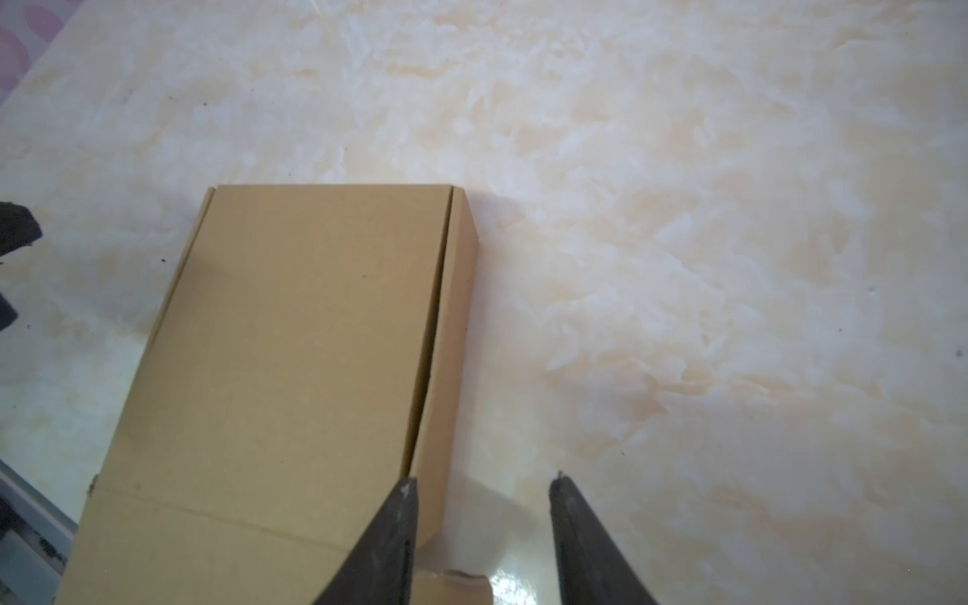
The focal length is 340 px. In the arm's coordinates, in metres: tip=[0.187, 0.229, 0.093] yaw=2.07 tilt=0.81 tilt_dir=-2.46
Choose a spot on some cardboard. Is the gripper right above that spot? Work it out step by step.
Cardboard: pixel (297, 385)
Spot straight below the gripper: (513, 464)
Error right in the image ≈ -0.088 m
Error up in the image ≈ 0.033 m
Image right, in the arm's axes = (cos(yaw), sin(yaw)) = (cos(2.07), sin(2.07)) = (-0.479, 0.878)
Image up, in the arm's axes = (-sin(yaw), cos(yaw)) = (-0.878, -0.479)
Move = error right · image right + error up · image up = -0.088 · (-0.479, 0.878) + 0.033 · (-0.878, -0.479) = (0.013, -0.093) m
New position = tip + move = (0.187, 0.229) + (0.013, -0.093) = (0.200, 0.136) m
Length of the move = √(0.013² + (-0.093)²) = 0.094 m
Lined up (within 0.02 m)? 0.094 ≥ 0.02, so no
